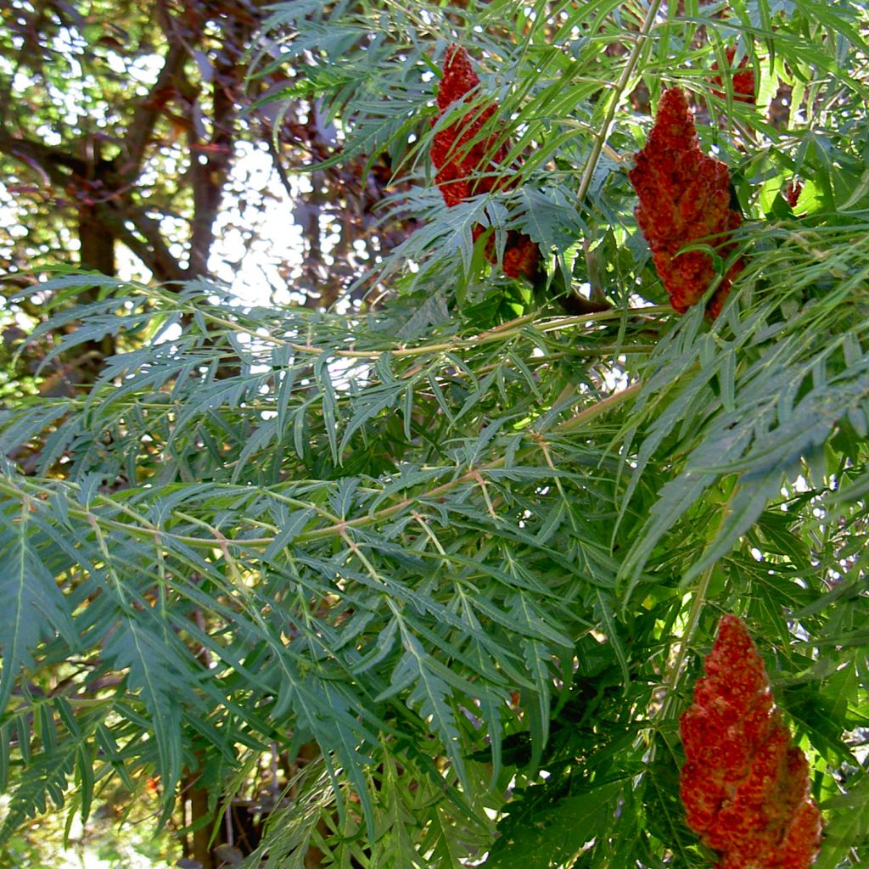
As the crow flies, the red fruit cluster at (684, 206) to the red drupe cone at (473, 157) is 19.9cm.
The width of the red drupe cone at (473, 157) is 5.6cm.
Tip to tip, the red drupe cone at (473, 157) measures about 17.6cm.
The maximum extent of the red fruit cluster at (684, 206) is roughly 15.5cm.
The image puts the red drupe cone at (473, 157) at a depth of 122.2cm.
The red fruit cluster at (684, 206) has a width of 6.4cm.
